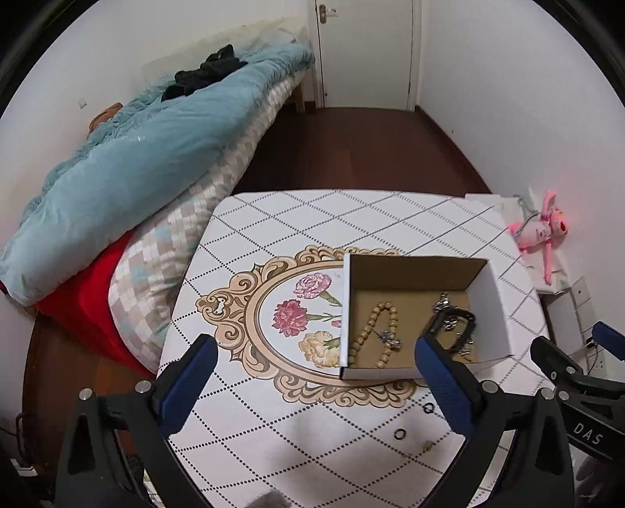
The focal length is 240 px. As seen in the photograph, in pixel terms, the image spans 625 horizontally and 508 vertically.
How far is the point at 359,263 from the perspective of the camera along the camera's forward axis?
0.843 feet

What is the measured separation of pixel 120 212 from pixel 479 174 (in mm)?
1521

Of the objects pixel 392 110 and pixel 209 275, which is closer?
pixel 209 275

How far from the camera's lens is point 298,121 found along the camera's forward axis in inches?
66.22

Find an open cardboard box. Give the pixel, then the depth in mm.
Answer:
[490, 309], 218 mm

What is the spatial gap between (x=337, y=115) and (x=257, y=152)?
2.739 feet

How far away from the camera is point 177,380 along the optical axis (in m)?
0.07

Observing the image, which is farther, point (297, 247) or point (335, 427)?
point (297, 247)

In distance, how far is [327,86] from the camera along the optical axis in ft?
5.53

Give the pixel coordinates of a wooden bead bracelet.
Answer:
(370, 327)

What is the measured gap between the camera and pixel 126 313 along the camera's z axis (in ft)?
0.93

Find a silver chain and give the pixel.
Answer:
[443,301]

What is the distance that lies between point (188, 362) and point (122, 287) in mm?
329

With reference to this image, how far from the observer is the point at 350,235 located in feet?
1.17

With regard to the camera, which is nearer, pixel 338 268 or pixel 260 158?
pixel 338 268

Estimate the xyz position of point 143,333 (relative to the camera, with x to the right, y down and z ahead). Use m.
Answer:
(-0.263, 0.104, 0.290)

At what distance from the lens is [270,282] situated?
0.32 m

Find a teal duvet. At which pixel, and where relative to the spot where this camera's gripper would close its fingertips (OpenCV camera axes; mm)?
[129, 156], offset (-333, -230, 170)

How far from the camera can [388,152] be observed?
1.32 m

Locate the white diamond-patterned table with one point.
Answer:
(313, 219)

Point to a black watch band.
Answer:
(453, 324)

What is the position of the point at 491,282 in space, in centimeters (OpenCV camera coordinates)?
(20.4, 2.0, 22.2)

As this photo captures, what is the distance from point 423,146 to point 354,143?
49.0 cm
